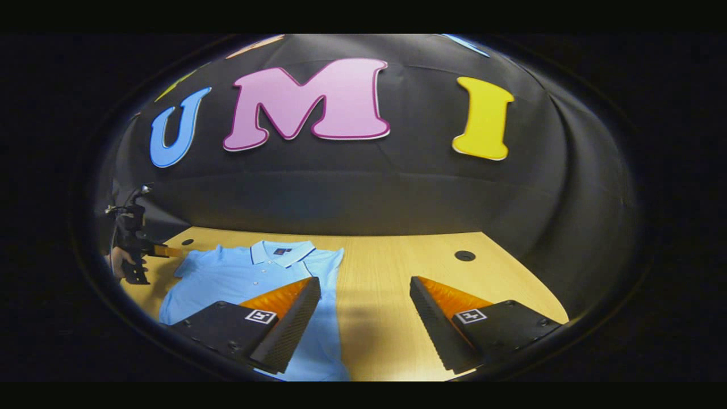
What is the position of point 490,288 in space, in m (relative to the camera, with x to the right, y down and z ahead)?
(0.273, 0.173, 0.253)

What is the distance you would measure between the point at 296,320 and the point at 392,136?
35.6cm

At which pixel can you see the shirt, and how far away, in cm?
(238,278), 27.9 cm

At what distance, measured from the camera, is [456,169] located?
351mm

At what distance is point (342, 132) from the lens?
0.978 ft

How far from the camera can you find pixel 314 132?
0.962ft

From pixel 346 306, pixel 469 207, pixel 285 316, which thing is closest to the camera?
pixel 285 316

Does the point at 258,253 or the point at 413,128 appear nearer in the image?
the point at 413,128

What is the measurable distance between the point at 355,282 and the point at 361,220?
19.8 centimetres

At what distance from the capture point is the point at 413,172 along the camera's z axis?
0.363 meters

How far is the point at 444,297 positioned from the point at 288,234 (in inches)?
19.78

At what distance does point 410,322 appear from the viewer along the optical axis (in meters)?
0.217

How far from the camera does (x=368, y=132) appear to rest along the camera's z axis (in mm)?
299

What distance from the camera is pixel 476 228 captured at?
1.610 feet

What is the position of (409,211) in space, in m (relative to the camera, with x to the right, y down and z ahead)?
(0.119, -0.020, 0.443)

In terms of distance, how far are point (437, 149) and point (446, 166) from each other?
5.6 cm

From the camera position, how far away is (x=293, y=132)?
0.287 meters

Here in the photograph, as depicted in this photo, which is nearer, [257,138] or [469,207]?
[257,138]
